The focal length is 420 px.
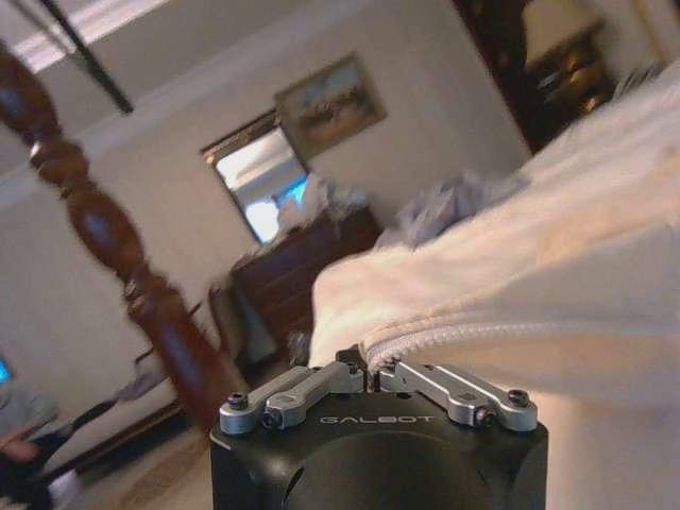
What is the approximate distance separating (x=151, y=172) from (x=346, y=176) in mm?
1688

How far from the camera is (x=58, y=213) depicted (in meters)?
3.534

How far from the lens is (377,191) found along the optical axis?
12.239 ft

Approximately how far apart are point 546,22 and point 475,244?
2.252 metres

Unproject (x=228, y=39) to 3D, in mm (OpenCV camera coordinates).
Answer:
(-919, -1793, 3382)

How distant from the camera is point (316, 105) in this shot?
3649 millimetres

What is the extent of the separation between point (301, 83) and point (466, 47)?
1.518 metres

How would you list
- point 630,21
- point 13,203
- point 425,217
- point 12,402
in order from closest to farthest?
point 425,217 → point 630,21 → point 12,402 → point 13,203

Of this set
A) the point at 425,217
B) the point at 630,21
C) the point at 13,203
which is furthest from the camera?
the point at 13,203

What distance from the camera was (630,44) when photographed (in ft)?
7.590

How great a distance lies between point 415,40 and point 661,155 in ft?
11.361

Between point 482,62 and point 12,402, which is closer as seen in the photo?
point 12,402

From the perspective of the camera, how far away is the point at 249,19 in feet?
10.699

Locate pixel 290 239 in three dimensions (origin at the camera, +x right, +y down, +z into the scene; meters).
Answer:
(-0.390, -0.156, 3.189)

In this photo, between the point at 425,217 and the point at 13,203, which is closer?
the point at 425,217

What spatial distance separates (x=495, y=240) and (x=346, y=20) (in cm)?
357.2

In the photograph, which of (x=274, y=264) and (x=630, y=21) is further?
(x=274, y=264)

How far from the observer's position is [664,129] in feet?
2.789

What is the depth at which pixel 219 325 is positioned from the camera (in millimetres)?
2940

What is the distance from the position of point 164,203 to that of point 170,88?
38.21 inches

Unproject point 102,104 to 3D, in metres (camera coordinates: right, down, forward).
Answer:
(-1.871, -1.216, 3.243)

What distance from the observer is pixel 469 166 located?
12.282ft

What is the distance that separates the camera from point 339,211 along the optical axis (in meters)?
3.189
